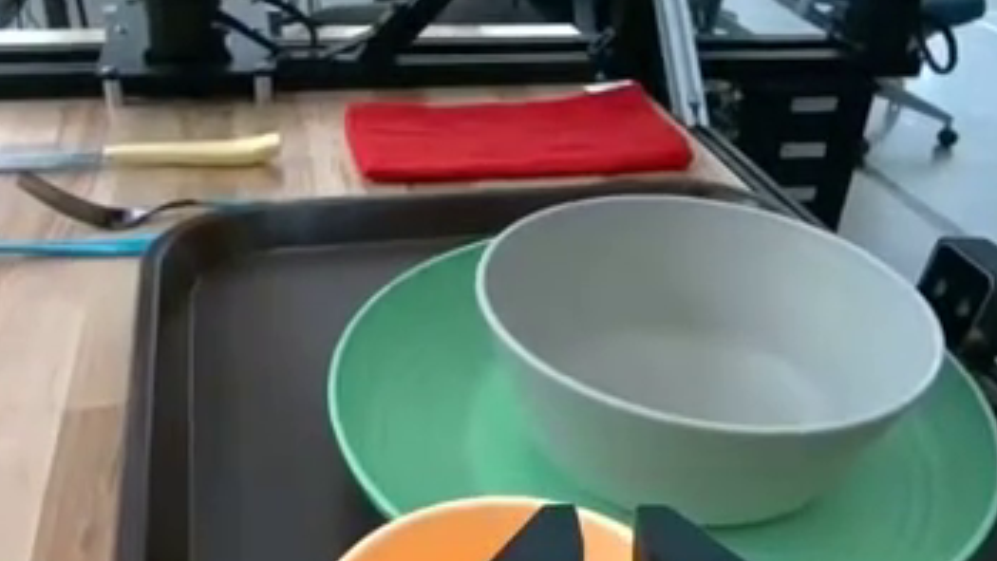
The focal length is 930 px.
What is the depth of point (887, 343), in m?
0.36
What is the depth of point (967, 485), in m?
0.34
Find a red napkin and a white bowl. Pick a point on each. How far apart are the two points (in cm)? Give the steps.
Red napkin: at (599, 132), depth ~ 68.0 cm
White bowl: at (719, 343), depth ~ 42.5 cm
Gap in the image plane ~ 17.4 cm
Depth gap = 68.0 - 42.5 = 25.5 cm
Total distance = sqrt(gap in the image plane**2 + depth gap**2) = sqrt(17.4**2 + 25.5**2) = 30.9 cm
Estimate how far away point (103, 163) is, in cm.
59.9
